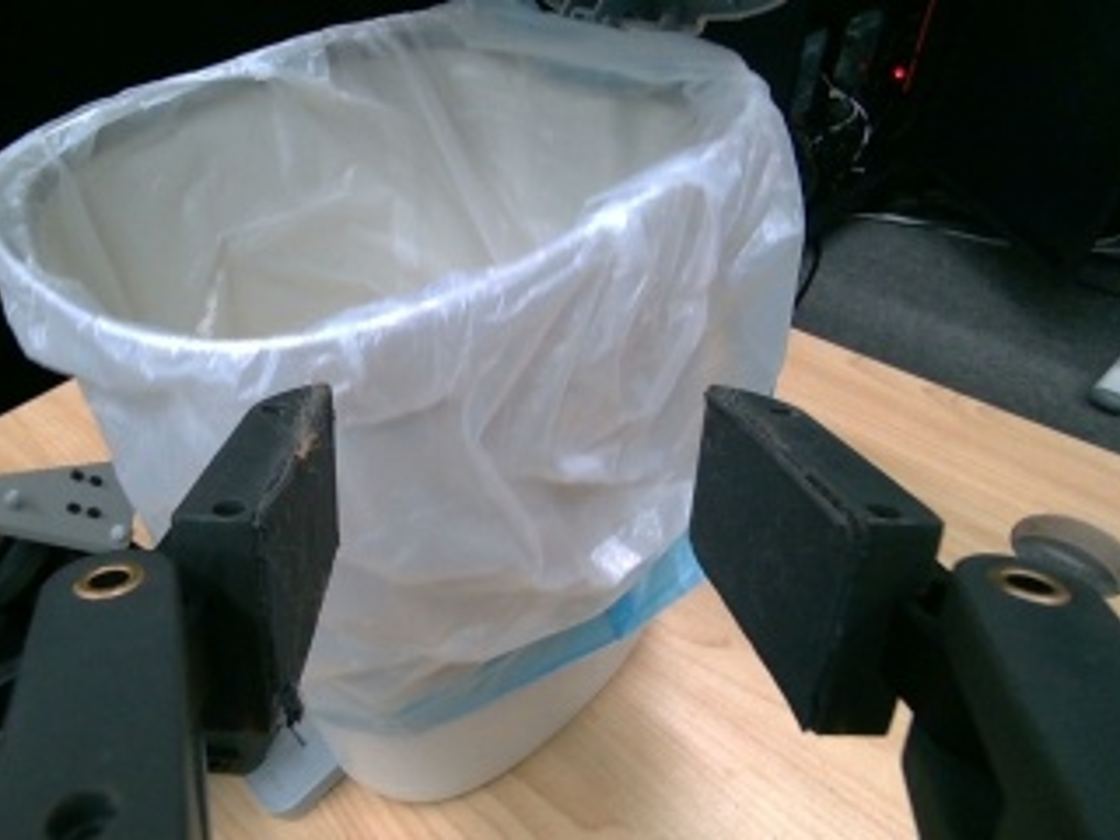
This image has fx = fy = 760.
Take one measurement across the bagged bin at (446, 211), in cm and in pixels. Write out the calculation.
True span ≈ 24.5 cm
Edges: (277, 45), (658, 607)
Span in pixels = √((658 - 277)² + (607 - 45)²) = 679 px
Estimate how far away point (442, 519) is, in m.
0.17
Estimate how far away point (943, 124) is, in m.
1.63
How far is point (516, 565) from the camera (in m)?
0.18
